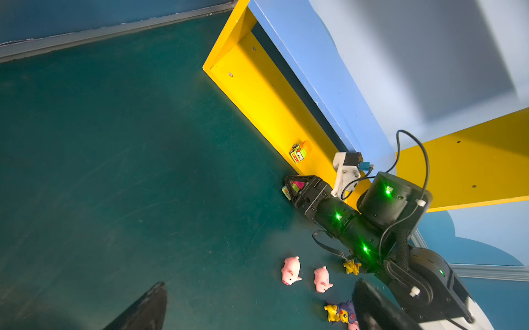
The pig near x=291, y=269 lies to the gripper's right.
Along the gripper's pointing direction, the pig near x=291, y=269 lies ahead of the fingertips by 0.169 metres.
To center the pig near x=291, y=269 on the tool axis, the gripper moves 0.055 metres right and 0.202 metres down.
